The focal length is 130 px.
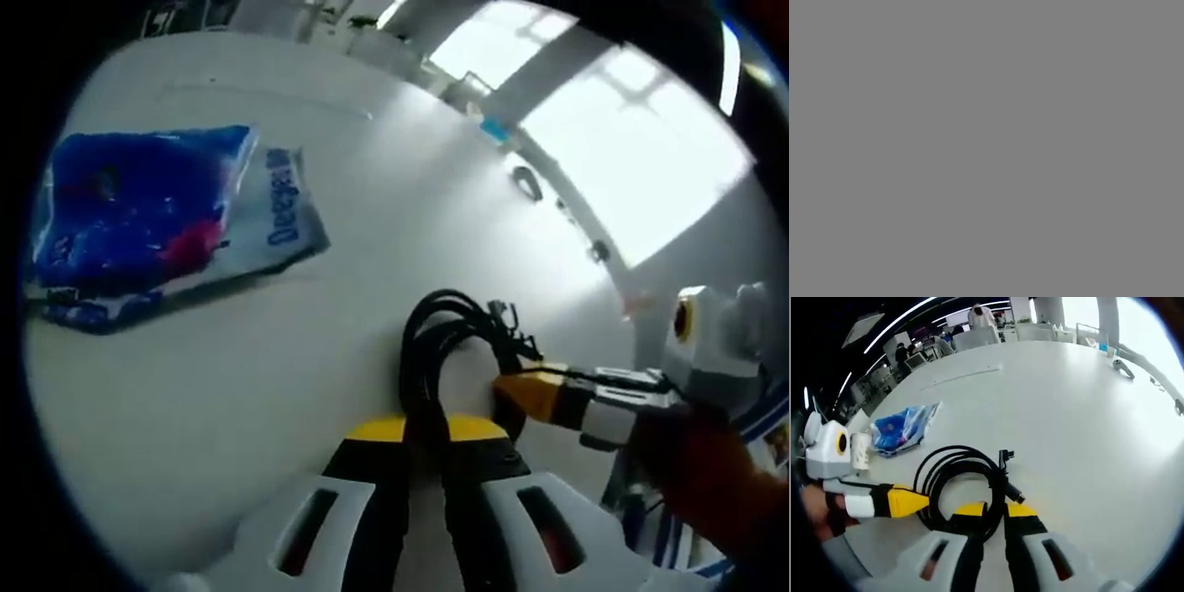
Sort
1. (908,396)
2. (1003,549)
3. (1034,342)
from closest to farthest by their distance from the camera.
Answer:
(1003,549), (908,396), (1034,342)

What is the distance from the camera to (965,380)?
33.3cm

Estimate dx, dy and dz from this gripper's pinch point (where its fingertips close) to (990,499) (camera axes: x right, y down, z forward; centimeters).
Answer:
(-1.4, 0.3, 0.2)

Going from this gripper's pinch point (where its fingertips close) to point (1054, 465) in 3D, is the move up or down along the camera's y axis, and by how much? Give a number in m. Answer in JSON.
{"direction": "up", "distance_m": 0.032}

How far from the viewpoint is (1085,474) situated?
0.396 ft

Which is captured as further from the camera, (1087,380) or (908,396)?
(908,396)

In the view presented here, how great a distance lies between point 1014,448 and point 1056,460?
55 millimetres

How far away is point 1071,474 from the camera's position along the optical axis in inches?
4.95

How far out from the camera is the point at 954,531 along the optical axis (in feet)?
0.204

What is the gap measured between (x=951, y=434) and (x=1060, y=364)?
39.2 cm

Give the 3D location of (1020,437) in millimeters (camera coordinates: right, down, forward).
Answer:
(37, -13, 173)

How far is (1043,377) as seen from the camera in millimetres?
266

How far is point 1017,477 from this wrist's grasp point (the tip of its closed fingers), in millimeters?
29

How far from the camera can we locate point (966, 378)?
0.336 meters

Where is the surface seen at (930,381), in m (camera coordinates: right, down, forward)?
(-0.244, -0.250, 0.416)

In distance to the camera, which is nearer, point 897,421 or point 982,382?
point 897,421

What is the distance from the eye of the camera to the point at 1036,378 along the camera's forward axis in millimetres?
266

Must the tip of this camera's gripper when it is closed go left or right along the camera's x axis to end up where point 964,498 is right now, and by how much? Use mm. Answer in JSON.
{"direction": "left", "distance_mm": 44}

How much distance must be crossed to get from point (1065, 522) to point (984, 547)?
0.085m

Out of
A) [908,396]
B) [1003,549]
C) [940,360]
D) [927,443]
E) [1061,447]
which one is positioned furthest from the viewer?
[940,360]

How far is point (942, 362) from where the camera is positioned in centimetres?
62.6

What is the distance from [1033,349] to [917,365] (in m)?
2.608

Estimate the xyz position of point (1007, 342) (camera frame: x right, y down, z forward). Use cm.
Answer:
(9.6, -69.4, 65.5)

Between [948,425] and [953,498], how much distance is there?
0.132 m

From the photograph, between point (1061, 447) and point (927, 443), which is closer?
point (1061, 447)

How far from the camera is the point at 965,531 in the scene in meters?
0.064

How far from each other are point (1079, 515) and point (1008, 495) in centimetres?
8.1
